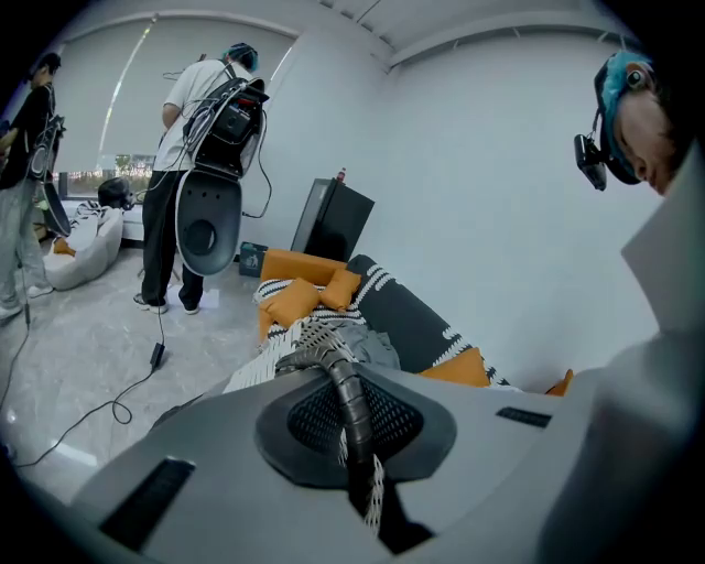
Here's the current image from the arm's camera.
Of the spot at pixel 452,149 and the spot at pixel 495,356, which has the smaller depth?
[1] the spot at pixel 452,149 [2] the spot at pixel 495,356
2
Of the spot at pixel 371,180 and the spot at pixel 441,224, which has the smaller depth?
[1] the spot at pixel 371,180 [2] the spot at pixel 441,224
2
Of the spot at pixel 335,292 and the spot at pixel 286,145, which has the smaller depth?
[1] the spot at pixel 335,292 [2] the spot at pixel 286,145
1
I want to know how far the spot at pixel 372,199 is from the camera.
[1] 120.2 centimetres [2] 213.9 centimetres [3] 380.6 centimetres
1
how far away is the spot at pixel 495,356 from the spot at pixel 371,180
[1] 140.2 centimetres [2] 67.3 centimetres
1
